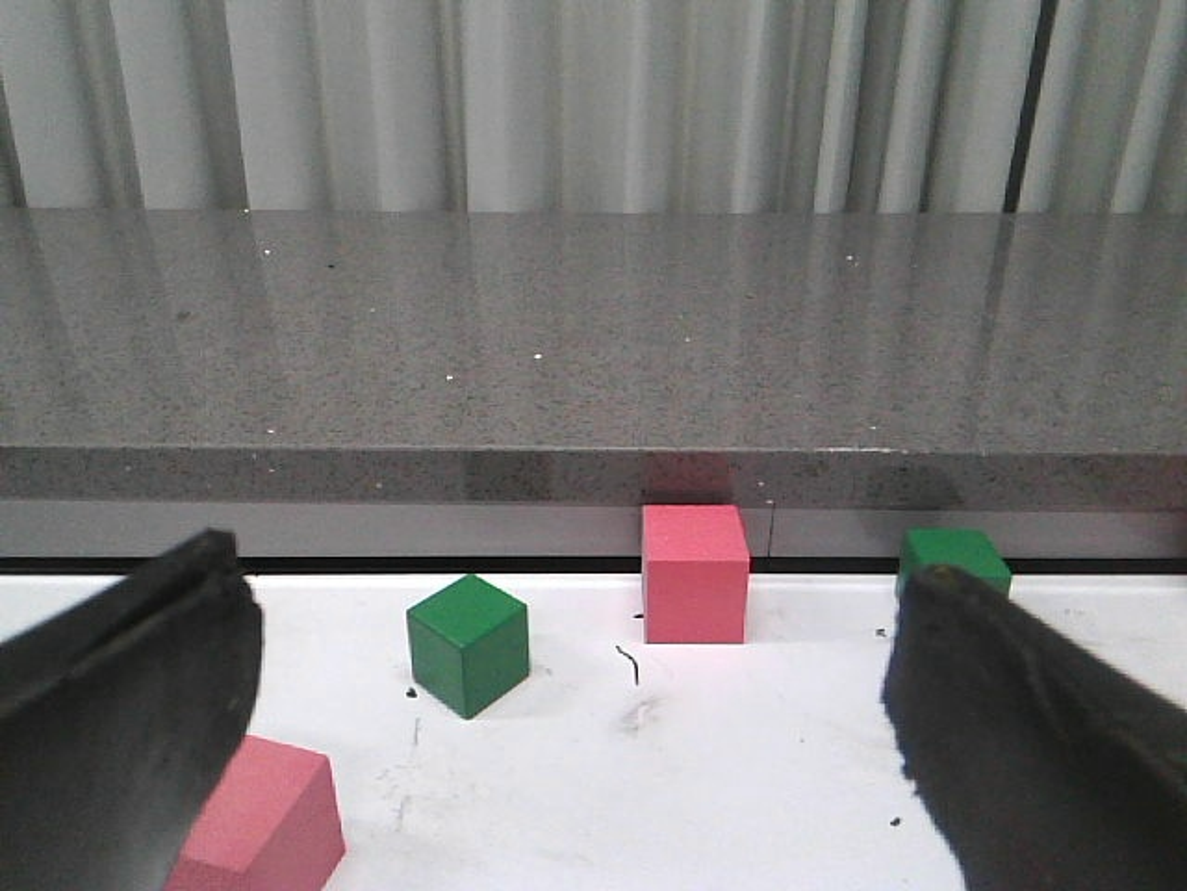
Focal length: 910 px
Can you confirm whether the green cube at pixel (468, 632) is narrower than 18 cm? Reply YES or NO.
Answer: YES.
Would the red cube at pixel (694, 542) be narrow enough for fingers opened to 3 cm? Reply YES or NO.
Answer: NO.
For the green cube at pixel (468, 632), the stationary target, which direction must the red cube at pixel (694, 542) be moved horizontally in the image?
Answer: Left.
